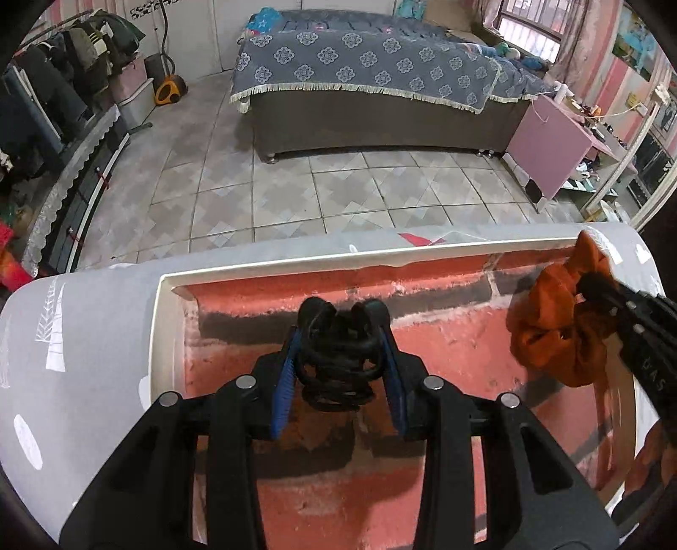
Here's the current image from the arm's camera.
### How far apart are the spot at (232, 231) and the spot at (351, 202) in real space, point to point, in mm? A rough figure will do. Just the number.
560

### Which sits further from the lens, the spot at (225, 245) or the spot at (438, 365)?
spot at (225, 245)

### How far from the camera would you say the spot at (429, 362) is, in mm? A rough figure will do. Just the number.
136

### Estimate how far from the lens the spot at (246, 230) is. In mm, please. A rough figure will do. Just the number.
1087

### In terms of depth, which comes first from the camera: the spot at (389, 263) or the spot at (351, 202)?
spot at (389, 263)

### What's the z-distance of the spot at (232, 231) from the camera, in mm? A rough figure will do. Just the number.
1082

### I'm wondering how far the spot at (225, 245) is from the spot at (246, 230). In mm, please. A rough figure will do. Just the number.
114

